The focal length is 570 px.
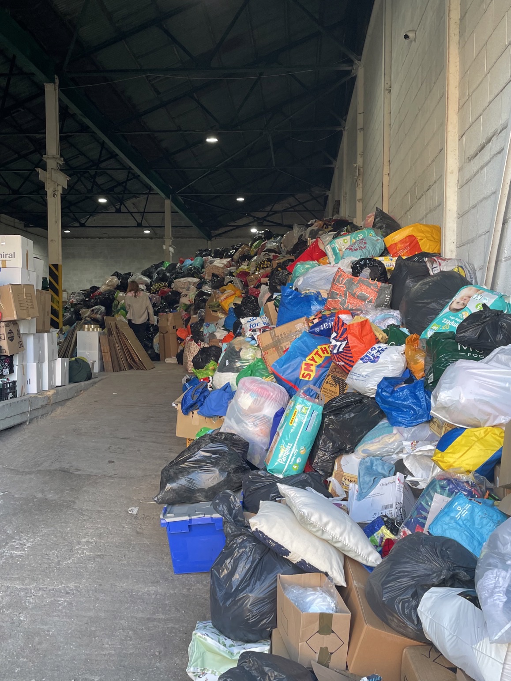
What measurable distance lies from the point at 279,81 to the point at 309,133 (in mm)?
3274

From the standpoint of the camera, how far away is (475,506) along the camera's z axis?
76.2 inches

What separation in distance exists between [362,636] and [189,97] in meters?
10.6

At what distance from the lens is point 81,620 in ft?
7.68

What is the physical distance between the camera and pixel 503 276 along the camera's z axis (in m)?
3.02

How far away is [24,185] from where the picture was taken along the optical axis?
56.0ft

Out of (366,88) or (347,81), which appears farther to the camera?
(347,81)

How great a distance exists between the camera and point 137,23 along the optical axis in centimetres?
806

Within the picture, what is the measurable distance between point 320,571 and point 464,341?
1269 mm

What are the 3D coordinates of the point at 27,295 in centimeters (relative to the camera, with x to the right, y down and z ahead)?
(-231, -46, 571)

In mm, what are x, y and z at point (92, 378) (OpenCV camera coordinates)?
(-2320, 536, 8049)

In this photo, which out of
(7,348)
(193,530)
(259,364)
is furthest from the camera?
(7,348)

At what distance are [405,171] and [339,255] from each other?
4.65ft

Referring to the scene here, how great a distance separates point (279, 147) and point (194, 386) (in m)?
11.6

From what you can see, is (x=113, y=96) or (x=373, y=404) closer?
(x=373, y=404)

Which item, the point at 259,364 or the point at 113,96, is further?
the point at 113,96

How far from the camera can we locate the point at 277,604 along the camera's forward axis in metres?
2.01

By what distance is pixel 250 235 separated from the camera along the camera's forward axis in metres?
24.2

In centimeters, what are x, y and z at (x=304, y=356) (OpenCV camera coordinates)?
(33, 11, 384)

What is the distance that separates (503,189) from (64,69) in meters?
7.75

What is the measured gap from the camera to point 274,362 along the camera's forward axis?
4.09 metres

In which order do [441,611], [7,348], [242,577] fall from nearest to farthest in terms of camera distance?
[441,611] < [242,577] < [7,348]

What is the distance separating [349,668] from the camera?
1763 millimetres
